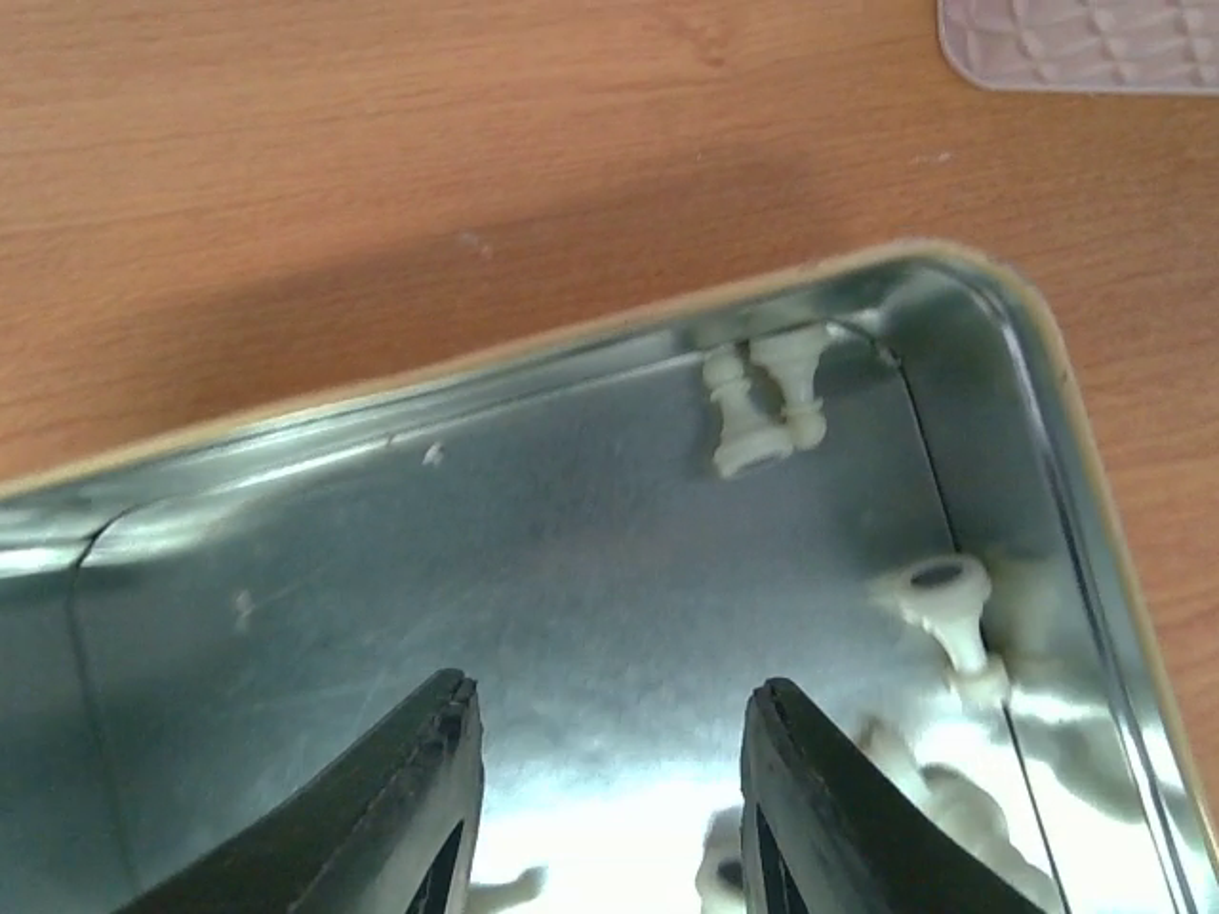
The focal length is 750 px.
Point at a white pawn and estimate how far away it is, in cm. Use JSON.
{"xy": [751, 438], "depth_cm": 14.8}
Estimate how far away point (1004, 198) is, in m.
0.166
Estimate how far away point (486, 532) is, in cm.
15.6
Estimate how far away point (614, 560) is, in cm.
15.6
